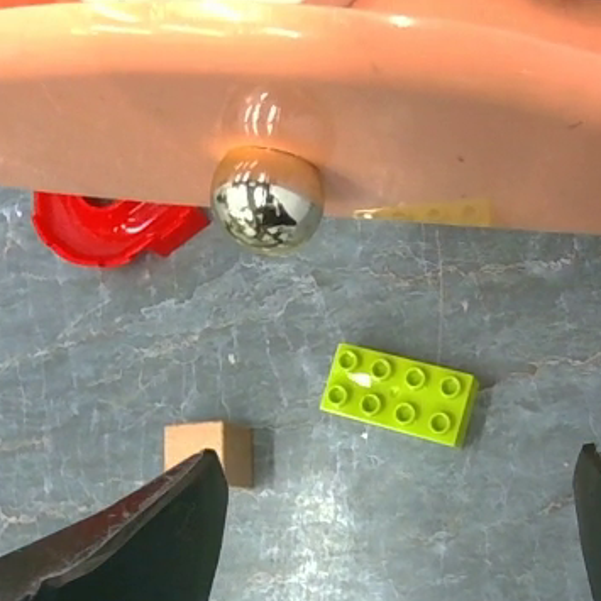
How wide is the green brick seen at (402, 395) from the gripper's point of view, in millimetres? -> I'd put it at 32 millimetres.
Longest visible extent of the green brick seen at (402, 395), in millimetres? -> About 66 millimetres.
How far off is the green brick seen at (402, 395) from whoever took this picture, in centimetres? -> Around 32 centimetres.
